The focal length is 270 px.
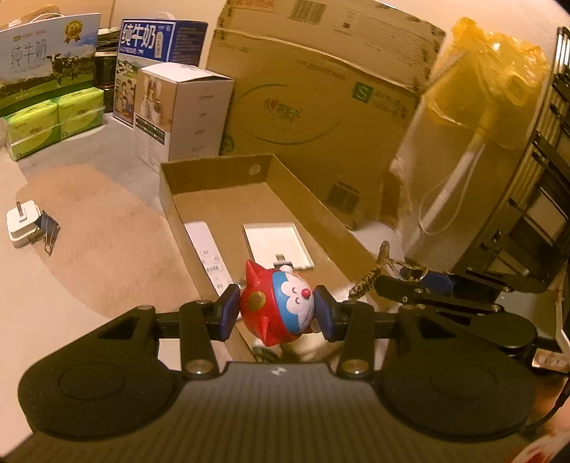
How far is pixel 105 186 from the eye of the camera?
386 mm

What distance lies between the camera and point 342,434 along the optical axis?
0.04 meters

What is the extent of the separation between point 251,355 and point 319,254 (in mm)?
231

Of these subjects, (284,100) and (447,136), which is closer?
(284,100)

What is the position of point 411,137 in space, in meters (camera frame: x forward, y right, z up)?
(0.896, 0.515, 0.340)

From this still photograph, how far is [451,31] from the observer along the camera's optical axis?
1.684ft

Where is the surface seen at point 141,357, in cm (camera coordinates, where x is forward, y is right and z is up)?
(5.8, -3.6, -3.5)

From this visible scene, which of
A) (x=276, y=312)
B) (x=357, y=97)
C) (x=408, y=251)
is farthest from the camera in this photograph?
(x=408, y=251)

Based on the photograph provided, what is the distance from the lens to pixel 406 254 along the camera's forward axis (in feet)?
3.08

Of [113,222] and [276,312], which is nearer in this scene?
[276,312]

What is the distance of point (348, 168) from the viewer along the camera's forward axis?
432mm

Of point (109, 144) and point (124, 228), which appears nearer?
point (124, 228)

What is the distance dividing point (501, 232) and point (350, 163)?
720 millimetres

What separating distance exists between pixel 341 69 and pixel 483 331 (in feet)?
1.27

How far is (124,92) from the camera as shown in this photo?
51.5cm

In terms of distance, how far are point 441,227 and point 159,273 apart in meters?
0.89

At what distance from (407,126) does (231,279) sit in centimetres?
33.7

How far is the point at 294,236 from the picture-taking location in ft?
1.38

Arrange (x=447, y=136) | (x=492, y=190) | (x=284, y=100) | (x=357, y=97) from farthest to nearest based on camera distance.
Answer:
(x=447, y=136) → (x=492, y=190) → (x=284, y=100) → (x=357, y=97)

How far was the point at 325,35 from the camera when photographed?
0.34 m

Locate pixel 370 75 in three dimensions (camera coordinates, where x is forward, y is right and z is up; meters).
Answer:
(0.338, 0.139, 0.227)

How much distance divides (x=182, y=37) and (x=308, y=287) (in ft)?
1.71

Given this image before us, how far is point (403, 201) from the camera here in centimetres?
65.3
